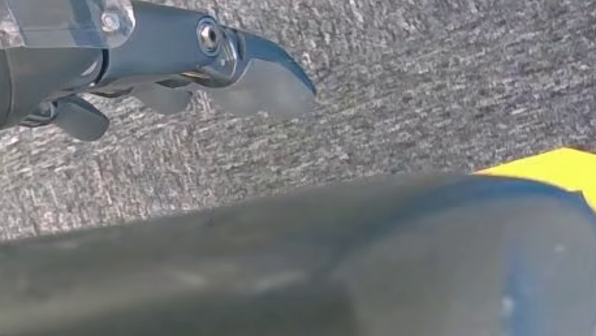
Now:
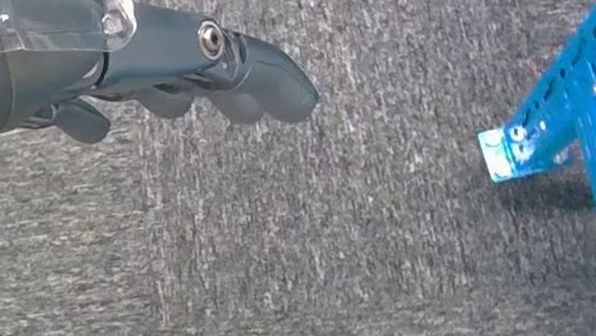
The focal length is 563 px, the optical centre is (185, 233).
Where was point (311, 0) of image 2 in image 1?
out of view
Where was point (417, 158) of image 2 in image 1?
out of view
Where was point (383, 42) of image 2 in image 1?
out of view
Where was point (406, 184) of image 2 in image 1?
out of view
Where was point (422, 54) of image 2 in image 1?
out of view
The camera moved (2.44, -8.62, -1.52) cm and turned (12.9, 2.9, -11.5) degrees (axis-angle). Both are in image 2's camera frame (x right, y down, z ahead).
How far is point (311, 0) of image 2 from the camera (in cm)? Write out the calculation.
Match in image 1: out of view, so can't triangulate
Depth ≈ 62.8 cm
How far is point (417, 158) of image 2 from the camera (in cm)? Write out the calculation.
Match in image 1: out of view, so can't triangulate
Depth ≈ 56.2 cm
